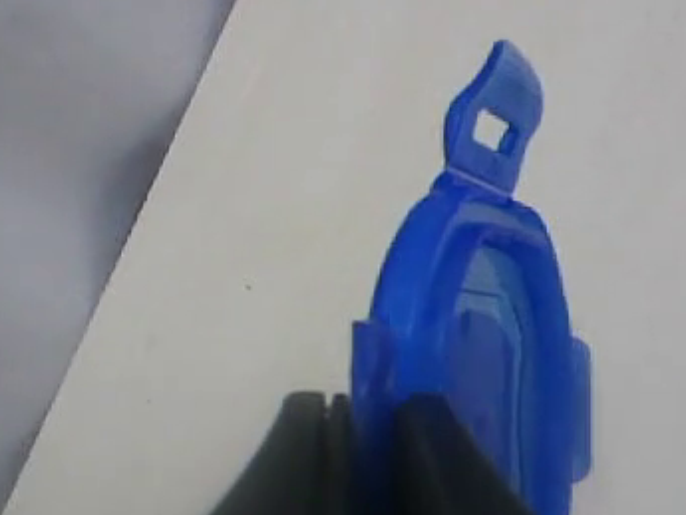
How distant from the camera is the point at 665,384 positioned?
12.88 inches

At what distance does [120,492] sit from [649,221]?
0.263m

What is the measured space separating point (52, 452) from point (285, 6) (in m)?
0.249

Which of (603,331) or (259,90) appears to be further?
(259,90)

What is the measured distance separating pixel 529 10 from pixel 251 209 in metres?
0.156

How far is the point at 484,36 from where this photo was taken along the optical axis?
42.2 cm

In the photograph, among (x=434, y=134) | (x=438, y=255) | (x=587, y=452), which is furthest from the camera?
(x=434, y=134)

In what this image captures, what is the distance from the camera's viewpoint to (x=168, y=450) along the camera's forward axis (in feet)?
1.455

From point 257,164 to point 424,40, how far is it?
100 millimetres

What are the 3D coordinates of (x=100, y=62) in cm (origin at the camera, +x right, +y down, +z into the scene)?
(-11.8, -9.5, 48.4)

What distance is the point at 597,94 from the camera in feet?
1.248

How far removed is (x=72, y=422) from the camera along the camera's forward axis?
48.4 centimetres

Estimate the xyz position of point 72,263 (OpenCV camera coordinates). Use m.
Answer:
(-0.135, 0.003, 0.498)

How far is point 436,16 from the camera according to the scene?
1.448 ft

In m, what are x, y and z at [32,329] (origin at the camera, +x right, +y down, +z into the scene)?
(-0.152, 0.035, 0.490)

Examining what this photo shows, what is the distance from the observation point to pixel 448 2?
440mm

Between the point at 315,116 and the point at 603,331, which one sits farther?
the point at 315,116

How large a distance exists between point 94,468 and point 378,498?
0.392m

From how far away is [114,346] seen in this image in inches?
19.13

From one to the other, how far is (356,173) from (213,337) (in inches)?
3.93

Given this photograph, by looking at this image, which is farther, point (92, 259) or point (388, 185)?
point (92, 259)

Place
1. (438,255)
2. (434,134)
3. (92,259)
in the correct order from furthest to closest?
(92,259)
(434,134)
(438,255)

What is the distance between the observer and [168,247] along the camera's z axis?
48.8 centimetres
